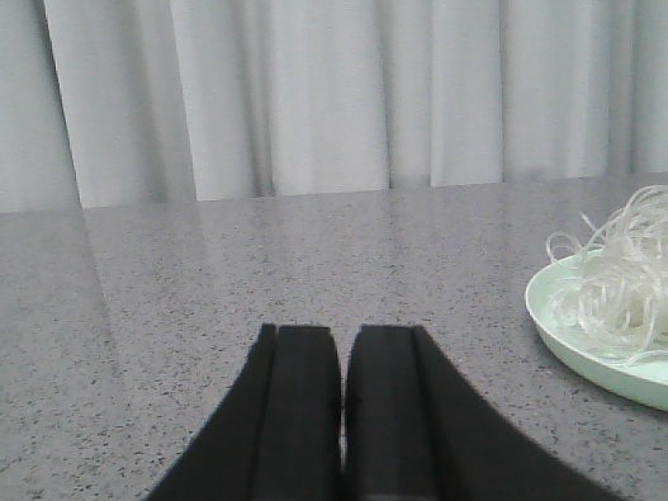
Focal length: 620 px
extra camera distance point column 270, row 204 compared to point column 332, row 387 ... 613 millimeters
far object point column 611, row 108 vs point column 208, row 382 ... point column 611, row 108
depth of point column 96, row 301 ... 477 millimeters
which farther point column 545, row 74 or point column 294, row 313 ... point column 545, row 74
true distance point column 545, row 74 to point column 294, row 313 ... 435 millimeters
